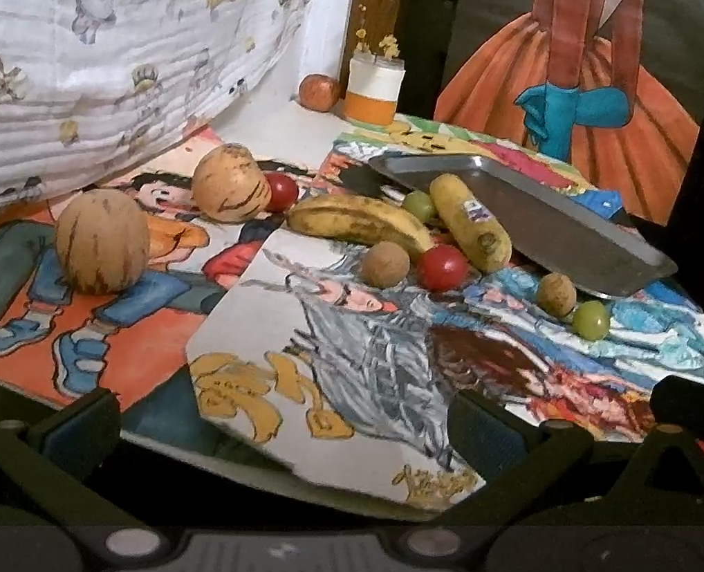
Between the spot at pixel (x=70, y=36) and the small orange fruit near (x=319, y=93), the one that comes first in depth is the spot at pixel (x=70, y=36).
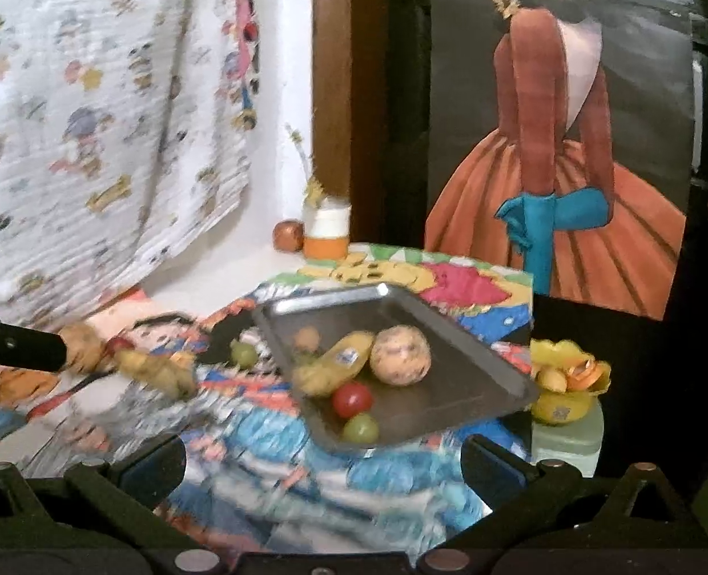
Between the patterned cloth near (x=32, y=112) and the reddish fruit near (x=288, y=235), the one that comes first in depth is the patterned cloth.
